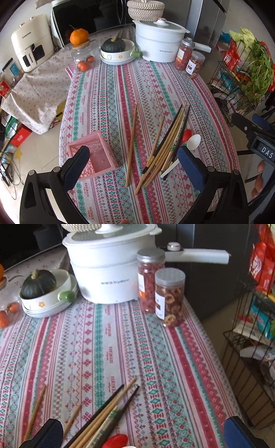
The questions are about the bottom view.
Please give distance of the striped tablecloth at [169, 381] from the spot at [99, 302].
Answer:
27.9 cm.
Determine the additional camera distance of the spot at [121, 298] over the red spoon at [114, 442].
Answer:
21.8 cm.
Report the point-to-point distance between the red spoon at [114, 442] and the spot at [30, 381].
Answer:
22.1 cm.
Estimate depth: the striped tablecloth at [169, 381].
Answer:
32.4 cm.
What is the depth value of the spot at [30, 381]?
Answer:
34.3 cm.
